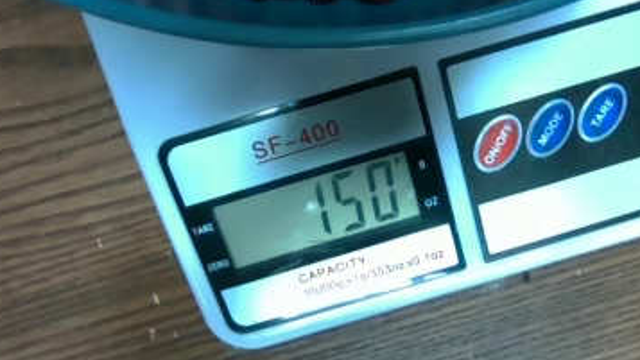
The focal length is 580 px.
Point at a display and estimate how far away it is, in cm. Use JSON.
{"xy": [336, 205], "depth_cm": 15.5}
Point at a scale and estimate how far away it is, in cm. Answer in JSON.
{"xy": [375, 176], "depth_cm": 15.4}
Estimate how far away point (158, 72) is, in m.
0.141
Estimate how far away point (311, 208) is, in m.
0.155
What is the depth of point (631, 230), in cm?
16.6
